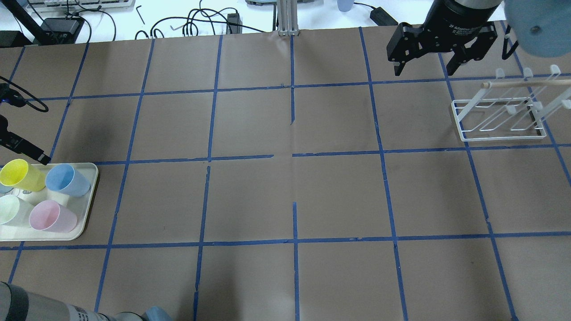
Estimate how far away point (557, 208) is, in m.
0.784
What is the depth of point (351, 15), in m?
1.201
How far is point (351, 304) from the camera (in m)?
0.718
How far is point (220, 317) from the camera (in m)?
0.723
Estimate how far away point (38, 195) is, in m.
0.874
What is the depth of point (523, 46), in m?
0.274
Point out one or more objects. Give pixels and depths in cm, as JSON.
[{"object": "black power adapter", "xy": [378, 15], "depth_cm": 116.4}]
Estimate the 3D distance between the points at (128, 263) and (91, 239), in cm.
12.6
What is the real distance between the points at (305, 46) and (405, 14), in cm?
44.6
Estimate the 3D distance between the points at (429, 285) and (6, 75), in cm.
147.2
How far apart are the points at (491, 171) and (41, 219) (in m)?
1.177
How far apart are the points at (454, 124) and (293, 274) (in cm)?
62.0
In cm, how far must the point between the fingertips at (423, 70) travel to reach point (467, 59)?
7.1
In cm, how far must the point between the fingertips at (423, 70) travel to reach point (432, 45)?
9.1
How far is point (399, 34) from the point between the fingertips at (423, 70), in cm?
11.5
